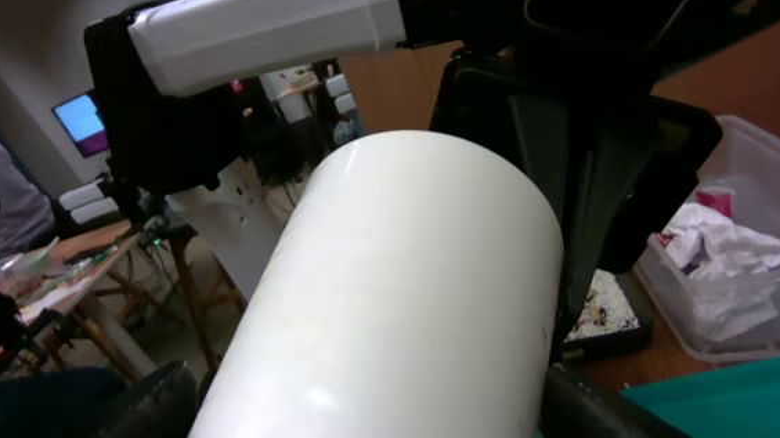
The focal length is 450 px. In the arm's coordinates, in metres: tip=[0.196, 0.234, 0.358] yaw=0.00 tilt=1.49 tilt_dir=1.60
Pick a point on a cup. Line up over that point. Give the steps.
Cup: pixel (400, 292)
Where the gripper would land: (366, 384)
Error right in the picture ≈ 0.015 m
Error up in the picture ≈ -0.005 m, after correcting for the viewing angle (in raw pixels, the point is above the landing spot)
Picture right, in the arm's axes = (cos(yaw), sin(yaw)) = (cos(0.00), sin(0.00)) = (1.000, 0.000)
Picture up, in the arm's axes = (-sin(yaw), cos(yaw)) = (0.000, 1.000)
Move = error right * picture right + error up * picture up = 0.015 * (1.000, 0.000) + (-0.005) * (0.000, 1.000) = (0.015, -0.005) m
Target = tip + move = (0.196, 0.234) + (0.015, -0.005) = (0.211, 0.229) m
Length of the move = sqrt(0.015^2 + (-0.005)^2) = 0.016 m
Lined up before moving (within 0.02 m)? 0.016 < 0.02, so yes
